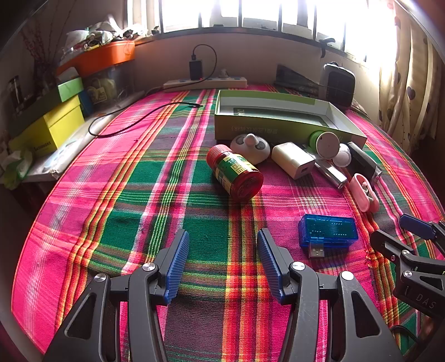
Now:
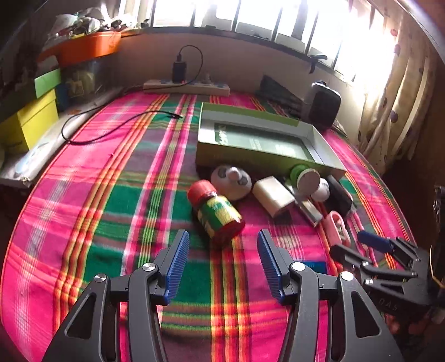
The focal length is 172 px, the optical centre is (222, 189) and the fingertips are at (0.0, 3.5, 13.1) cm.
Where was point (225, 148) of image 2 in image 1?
[241, 118]
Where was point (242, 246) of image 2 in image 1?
[263, 203]
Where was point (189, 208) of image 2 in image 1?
[209, 173]
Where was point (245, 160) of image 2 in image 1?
[262, 130]
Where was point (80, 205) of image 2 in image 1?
[105, 180]
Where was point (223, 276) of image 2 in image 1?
[242, 233]
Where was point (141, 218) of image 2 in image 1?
[162, 184]
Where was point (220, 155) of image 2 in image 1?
[238, 126]
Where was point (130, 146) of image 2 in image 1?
[153, 131]
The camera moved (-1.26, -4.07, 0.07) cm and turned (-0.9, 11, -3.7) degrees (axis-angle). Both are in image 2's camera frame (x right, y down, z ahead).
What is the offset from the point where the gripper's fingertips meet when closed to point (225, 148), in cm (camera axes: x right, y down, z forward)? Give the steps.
Same point in image 1: (241, 118)
Lens distortion: too large to triangulate
Depth ≈ 19.7 cm
Right of the camera = (x − centre x) × depth ÷ focal length = (225 − 222) × 19.7 ÷ 172 = 0.3 cm
Down from the camera = (y − centre y) × depth ÷ focal length = (148 − 189) × 19.7 ÷ 172 = -4.7 cm
Offset = (right, down, depth) − fingertips = (0.3, -4.7, 19.7) − (0.0, 3.5, 13.1) = (0.3, -8.2, 6.6) cm
Is that point where the fingertips would close? no
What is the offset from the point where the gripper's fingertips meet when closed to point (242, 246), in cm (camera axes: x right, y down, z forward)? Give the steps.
Same point in image 1: (263, 203)
Lens distortion: small
With the camera's turn undone = (263, 203) rotated by (0.9, -11, 3.7) degrees = (228, 201)
Disparity in y = 201 − 246 = -45 px
Pixels from centre = 201 − 189 = 12 px
Depth = (focal length × move down − pixels from centre × move ahead) ÷ disparity = (172 × (-4.07) − 12 × 0.07) ÷ (-45) = (-700.04 − 0.84) ÷ (-45) = -700.88 ÷ (-45) = 15.6 cm
Right of the camera ≈ 1.9 cm
Down from the camera ≈ 5.4 cm
Offset = (right, down, depth) − fingertips = (1.9, 5.4, 15.6) − (0.0, 3.5, 13.1) = (1.9, 1.9, 2.5) cm
Is that point where the fingertips would close? no
